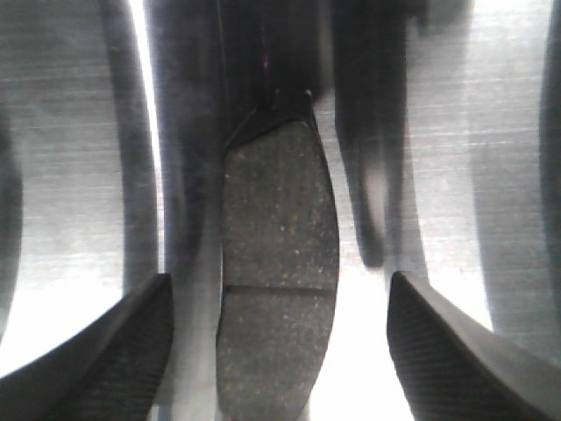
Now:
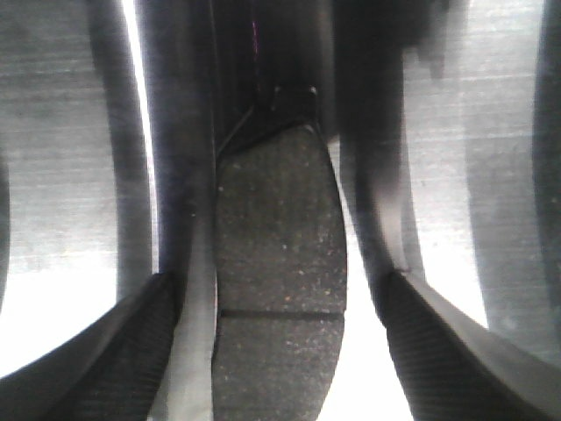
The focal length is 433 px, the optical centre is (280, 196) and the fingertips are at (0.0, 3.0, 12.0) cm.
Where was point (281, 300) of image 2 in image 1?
[279, 277]
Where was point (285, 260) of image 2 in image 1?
[282, 240]
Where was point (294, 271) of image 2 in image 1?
[291, 250]
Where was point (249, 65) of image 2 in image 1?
[252, 71]
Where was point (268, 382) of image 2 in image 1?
[267, 354]
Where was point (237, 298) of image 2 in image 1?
[240, 275]
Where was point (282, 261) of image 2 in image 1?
[280, 241]
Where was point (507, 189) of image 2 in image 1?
[512, 182]
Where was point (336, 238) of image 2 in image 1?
[327, 220]
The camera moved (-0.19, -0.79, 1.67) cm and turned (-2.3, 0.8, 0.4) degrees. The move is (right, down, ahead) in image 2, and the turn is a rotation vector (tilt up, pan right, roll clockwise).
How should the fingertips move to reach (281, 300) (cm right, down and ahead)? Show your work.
Same point in image 1: (279, 277)
Lens distortion: small
With the camera's turn undone = (279, 277) rotated by (2.3, -0.8, -0.4) degrees = (273, 259)
Parallax in y = 259 - 300 = -41 px
Pixels from centre = 259 - 196 = 63 px
Depth = (focal length * move down - pixels from centre * move ahead) / parallax = (433 * (-0.79) - 63 * 1.67) / (-41) = (-342.07 - 105.21) / (-41) = -447.28 / (-41) = 10.9 cm
Right of the camera = (x - centre x) * depth / focal length = (281 - 280) * 10.9 / 433 = 0.0 cm
Down from the camera = (y - centre y) * depth / focal length = (300 - 196) * 10.9 / 433 = 2.6 cm
Offset = (right, down, depth) - fingertips = (0.0, 2.6, 10.9) - (0.0, 3.0, 12.0) = (0.0, -0.4, -1.1) cm
Between the fingers? yes
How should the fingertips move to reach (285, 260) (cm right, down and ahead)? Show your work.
Same point in image 1: (282, 240)
Lens distortion: small
With the camera's turn undone = (282, 240) rotated by (2.3, -0.8, -0.4) degrees = (276, 223)
Parallax in y = 223 - 260 = -37 px
Pixels from centre = 223 - 196 = 27 px
Depth = (focal length * move down - pixels from centre * move ahead) / parallax = (433 * (-0.79) - 27 * 1.67) / (-37) = (-342.07 - 45.09) / (-37) = -387.16 / (-37) = 10.5 cm
Right of the camera = (x - centre x) * depth / focal length = (285 - 280) * 10.5 / 433 = 0.1 cm
Down from the camera = (y - centre y) * depth / focal length = (260 - 196) * 10.5 / 433 = 1.6 cm
Offset = (right, down, depth) - fingertips = (0.1, 1.6, 10.5) - (0.0, 3.0, 12.0) = (0.1, -1.4, -1.5) cm
Between the fingers? no
